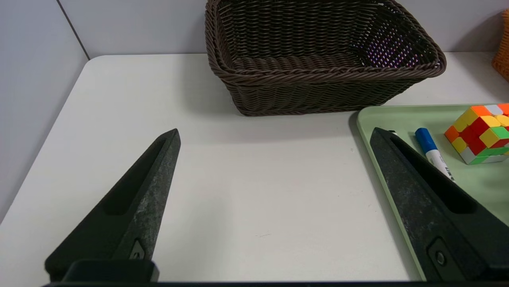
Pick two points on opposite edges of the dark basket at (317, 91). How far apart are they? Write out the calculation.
Actual size ≈ 29.2 cm
Opposite edges: (208, 58), (445, 58)
Apparent size = 445 - 208 = 237 px
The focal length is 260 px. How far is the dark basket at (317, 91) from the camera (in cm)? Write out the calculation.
Depth = focal length · actual size / apparent size = 260 · 29.2 / 237 = 32.0 cm
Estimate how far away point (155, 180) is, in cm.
8.8
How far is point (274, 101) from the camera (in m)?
0.341
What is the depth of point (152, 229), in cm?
8.4
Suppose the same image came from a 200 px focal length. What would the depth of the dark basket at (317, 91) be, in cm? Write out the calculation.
Depth = focal length · actual size / apparent size = 200 · 29.2 / 237 = 24.6 cm
